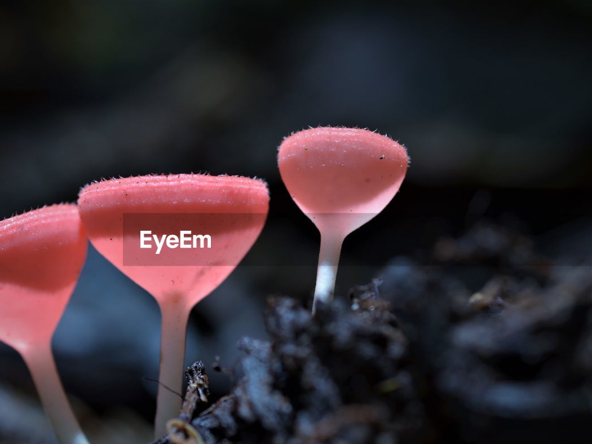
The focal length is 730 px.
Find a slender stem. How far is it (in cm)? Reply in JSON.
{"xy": [171, 361], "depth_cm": 8.4}
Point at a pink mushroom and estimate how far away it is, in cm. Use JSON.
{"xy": [173, 261], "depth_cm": 7.9}
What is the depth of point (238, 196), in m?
0.075
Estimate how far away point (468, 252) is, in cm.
6.8
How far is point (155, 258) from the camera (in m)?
0.079
